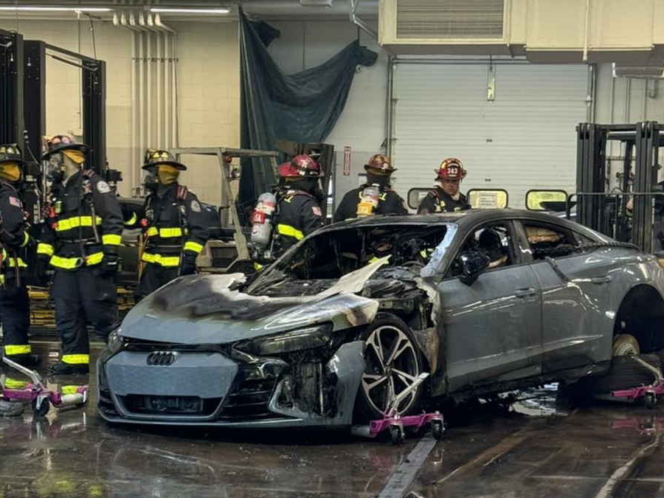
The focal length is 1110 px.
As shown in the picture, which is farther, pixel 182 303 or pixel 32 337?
pixel 32 337

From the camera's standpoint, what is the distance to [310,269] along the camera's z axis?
314 inches

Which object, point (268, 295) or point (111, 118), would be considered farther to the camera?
point (111, 118)

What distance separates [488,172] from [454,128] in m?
1.00

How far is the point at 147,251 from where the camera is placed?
10.5 m

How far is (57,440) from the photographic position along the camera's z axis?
695 cm

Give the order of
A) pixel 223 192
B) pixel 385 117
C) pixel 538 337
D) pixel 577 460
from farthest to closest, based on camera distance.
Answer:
pixel 385 117
pixel 223 192
pixel 538 337
pixel 577 460

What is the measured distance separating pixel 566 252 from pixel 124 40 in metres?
13.9

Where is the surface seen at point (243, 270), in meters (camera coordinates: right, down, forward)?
(-0.78, 0.19, 9.75)

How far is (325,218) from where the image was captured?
34.6 feet

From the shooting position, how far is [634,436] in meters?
7.27

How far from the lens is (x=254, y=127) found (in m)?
19.2

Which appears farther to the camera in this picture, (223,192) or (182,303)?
(223,192)

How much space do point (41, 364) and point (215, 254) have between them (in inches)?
196

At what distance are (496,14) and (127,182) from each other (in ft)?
32.9

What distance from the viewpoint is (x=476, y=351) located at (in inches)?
287

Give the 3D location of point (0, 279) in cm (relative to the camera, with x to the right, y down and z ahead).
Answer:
(-228, 21, 764)

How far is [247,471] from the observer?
6090 millimetres

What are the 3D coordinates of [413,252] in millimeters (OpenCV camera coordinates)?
(564, 26, 7703)

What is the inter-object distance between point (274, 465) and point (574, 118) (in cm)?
1457

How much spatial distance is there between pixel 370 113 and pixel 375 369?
13.8 meters

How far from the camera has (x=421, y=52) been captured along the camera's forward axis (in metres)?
12.8

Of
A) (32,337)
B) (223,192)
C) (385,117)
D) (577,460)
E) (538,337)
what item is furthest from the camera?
(385,117)
